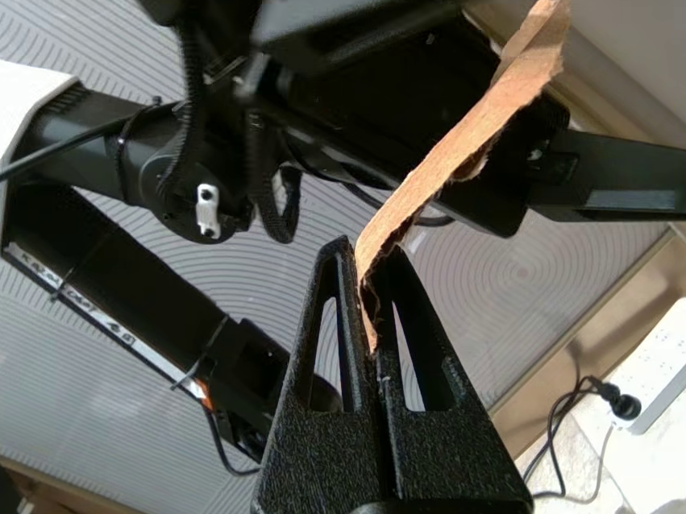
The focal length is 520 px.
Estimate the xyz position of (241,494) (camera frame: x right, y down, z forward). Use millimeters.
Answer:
(-212, 492, 1060)

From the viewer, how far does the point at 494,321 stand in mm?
928

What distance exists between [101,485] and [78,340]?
1.165 ft

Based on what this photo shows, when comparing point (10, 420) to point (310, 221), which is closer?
point (310, 221)

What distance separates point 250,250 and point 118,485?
606 millimetres

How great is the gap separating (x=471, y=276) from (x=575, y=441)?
351 millimetres

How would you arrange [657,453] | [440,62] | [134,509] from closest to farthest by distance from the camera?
1. [440,62]
2. [657,453]
3. [134,509]

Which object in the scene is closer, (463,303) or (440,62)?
(440,62)

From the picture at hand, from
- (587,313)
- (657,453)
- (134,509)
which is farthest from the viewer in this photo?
(134,509)

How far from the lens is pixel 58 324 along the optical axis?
34.66 inches

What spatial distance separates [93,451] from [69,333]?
277 mm

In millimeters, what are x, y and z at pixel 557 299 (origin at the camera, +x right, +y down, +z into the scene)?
(367, 73, 917)

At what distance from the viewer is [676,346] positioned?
82.2 centimetres

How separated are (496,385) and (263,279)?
481 mm

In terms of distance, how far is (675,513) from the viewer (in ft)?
2.401

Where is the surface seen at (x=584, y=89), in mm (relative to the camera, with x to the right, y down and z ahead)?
(302, -211, 675)

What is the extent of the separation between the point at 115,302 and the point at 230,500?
2.870ft

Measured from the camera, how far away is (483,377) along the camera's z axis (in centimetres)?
97.1

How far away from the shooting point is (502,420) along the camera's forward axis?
990 millimetres

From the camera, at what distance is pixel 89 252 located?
34.7 cm

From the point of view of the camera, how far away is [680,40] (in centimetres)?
46.0

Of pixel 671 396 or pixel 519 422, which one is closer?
pixel 671 396

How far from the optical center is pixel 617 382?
0.877m
